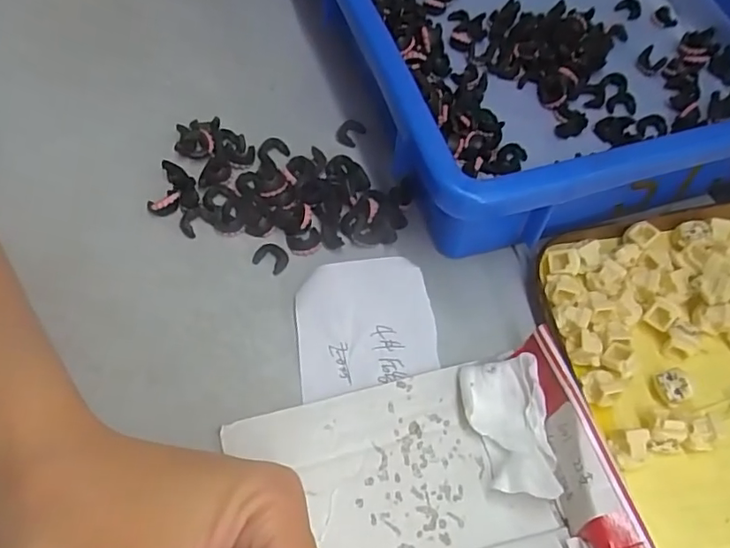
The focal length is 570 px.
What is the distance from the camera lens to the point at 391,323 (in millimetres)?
249

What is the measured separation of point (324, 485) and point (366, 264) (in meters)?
0.10

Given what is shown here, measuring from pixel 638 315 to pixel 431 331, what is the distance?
0.09m

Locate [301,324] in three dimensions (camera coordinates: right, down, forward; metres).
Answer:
(-0.028, 0.022, 0.249)

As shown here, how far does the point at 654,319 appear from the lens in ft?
0.82

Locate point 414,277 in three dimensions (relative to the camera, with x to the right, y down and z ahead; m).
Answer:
(0.022, 0.001, 0.256)

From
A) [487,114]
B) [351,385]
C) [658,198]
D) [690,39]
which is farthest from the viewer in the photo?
[690,39]

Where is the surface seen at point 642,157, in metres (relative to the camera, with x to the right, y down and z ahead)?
(0.113, -0.047, 0.231)

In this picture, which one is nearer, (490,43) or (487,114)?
(487,114)

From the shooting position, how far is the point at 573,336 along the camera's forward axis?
0.24 metres

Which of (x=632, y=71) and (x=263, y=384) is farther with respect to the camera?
(x=632, y=71)

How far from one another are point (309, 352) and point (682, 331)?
16.1 cm

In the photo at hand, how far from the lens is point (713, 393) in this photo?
0.791 ft

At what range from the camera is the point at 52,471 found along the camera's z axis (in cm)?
15.6

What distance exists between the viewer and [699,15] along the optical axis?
351 millimetres

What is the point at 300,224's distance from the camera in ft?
0.91

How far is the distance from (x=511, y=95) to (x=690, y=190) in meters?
0.11

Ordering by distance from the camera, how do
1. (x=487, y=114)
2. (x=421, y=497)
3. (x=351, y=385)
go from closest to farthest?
(x=421, y=497) < (x=351, y=385) < (x=487, y=114)

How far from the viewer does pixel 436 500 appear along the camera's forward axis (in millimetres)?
216

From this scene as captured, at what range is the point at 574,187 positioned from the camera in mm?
225

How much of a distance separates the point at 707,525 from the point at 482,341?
107 millimetres

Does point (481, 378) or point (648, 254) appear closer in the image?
point (481, 378)

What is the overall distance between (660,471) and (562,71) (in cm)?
21.4
